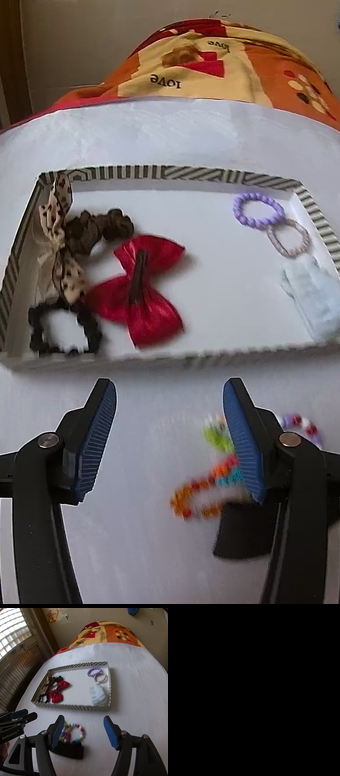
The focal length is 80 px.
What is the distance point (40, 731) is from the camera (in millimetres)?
236

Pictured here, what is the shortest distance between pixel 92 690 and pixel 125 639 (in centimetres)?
43.6

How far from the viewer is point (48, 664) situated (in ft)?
1.69

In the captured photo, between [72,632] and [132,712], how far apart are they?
0.83 m

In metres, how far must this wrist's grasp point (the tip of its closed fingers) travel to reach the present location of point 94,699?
0.12

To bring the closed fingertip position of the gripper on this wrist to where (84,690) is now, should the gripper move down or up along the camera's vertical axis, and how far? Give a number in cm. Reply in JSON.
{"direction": "up", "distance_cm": 5.0}

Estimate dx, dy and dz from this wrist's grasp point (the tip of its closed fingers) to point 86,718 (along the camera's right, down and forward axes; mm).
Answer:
(9, 38, 108)

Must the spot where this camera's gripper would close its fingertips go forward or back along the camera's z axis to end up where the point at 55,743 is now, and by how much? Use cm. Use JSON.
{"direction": "back", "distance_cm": 5.8}

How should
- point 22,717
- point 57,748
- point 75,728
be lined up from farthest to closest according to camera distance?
point 75,728 → point 57,748 → point 22,717

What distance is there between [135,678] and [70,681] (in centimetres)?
28.7

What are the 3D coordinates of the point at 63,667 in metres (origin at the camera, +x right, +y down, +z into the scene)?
(-0.111, -0.133, 0.406)

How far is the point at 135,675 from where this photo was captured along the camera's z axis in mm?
293

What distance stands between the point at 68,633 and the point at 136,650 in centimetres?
65.7

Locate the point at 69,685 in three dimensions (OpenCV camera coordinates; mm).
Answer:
(-63, -29, 343)

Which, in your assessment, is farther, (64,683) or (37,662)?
(37,662)

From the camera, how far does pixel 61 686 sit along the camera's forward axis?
1.081 ft

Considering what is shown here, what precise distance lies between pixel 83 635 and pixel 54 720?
601 millimetres

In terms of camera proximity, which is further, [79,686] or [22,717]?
[79,686]

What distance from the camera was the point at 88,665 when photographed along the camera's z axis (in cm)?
37.1

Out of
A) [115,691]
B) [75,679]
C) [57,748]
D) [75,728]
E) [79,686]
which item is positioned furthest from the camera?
[75,679]

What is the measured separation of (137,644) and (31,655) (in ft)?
2.74

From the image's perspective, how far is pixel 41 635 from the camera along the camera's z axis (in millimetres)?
563

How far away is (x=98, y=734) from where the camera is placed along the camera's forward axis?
0.20 meters

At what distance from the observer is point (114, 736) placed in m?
0.07

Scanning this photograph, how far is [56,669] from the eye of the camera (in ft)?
1.39

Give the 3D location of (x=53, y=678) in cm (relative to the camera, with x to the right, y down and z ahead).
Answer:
(-14.8, -6.8, 36.6)

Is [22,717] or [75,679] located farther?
[75,679]
